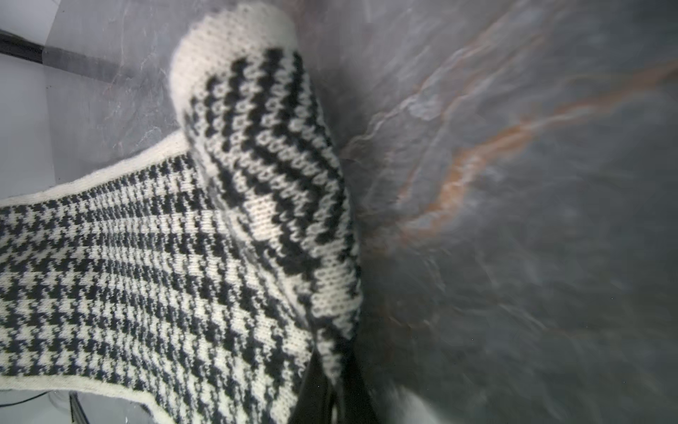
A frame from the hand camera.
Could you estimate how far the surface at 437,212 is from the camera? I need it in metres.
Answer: Its depth is about 0.082 metres.
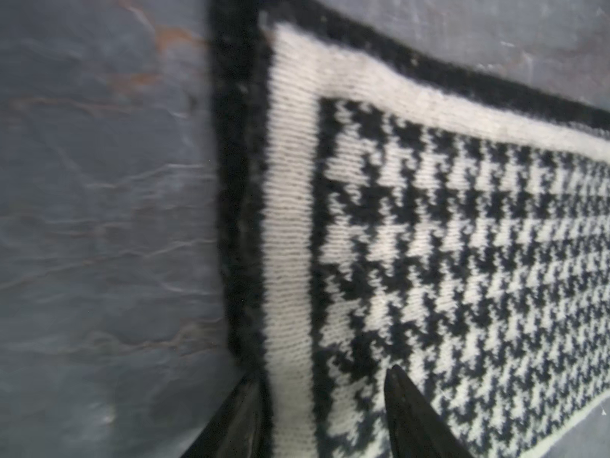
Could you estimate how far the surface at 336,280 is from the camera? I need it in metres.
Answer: Its depth is about 0.100 metres.
